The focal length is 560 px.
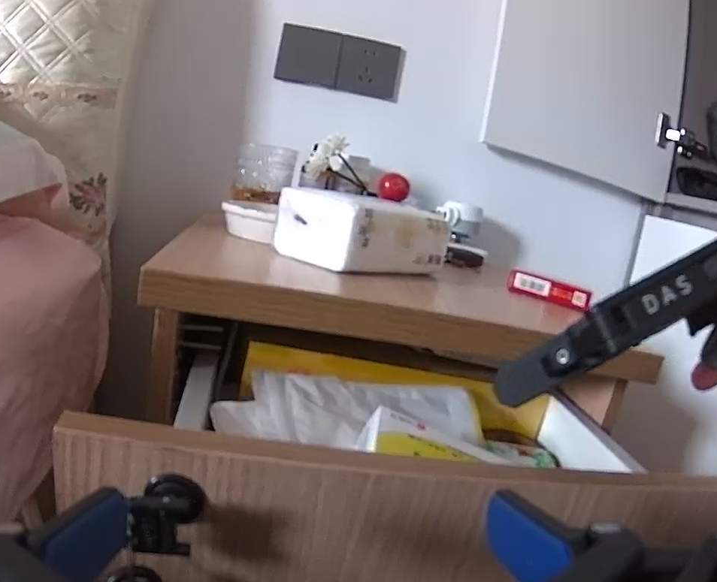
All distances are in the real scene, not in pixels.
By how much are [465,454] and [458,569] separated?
0.399ft

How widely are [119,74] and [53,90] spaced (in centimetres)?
8.7

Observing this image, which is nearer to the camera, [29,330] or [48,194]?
[29,330]

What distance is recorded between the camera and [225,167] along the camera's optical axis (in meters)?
0.77

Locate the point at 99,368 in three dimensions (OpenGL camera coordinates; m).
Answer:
(-0.280, -0.079, -0.553)

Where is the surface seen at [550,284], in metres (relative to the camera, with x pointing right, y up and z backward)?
(0.193, 0.010, -0.538)

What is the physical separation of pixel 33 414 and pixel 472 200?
676mm

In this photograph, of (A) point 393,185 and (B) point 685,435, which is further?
(B) point 685,435

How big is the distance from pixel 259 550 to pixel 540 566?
13.6cm

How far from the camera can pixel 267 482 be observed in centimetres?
19.6

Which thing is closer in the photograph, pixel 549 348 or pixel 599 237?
pixel 549 348

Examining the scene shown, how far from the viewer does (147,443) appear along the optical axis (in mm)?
186

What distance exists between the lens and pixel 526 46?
2.538 ft

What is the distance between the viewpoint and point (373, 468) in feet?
0.67

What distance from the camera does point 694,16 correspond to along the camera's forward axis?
79.0 centimetres

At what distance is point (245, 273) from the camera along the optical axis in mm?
365

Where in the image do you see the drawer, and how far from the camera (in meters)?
(391,514), 0.207 meters

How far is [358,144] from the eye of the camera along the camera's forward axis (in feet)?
2.61
